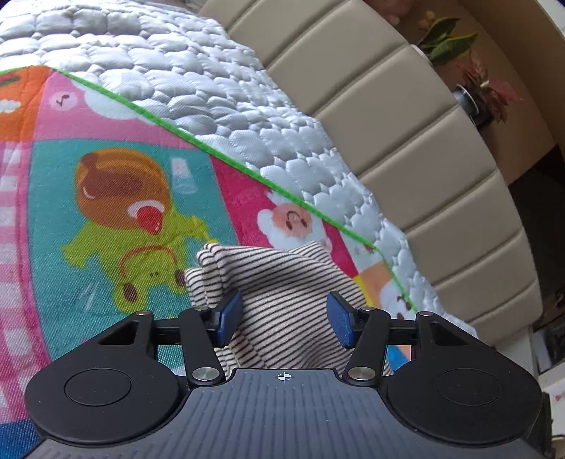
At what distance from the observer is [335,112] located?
570 mm

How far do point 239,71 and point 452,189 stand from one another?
0.545m

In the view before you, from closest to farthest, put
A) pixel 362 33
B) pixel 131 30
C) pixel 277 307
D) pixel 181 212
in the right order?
pixel 277 307 → pixel 181 212 → pixel 131 30 → pixel 362 33

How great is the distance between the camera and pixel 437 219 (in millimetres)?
565

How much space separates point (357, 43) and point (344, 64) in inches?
2.58

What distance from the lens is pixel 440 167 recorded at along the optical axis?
1.705 ft

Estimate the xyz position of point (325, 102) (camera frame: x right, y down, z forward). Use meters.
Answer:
(0.101, -0.314, 0.569)

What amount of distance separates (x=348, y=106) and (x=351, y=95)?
0.029m

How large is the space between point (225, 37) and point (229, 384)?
72.2 cm

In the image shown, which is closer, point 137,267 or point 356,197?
point 137,267

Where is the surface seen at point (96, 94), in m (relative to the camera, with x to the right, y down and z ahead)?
(-0.190, -0.141, 0.190)

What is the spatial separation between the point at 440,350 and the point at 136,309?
0.170 metres

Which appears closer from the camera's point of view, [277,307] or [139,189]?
[277,307]

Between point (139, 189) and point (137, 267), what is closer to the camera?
point (137, 267)

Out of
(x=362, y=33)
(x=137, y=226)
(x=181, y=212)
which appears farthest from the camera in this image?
(x=362, y=33)

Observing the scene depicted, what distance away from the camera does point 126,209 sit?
176 millimetres

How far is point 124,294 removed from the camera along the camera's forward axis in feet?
0.490

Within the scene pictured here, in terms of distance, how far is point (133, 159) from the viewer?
0.653ft

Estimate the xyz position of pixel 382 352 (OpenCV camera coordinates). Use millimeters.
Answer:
(30, 36, 70)

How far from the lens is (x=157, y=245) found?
0.610ft

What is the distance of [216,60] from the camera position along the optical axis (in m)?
0.424

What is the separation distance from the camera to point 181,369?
0.146m

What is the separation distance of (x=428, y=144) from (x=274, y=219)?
1.451ft
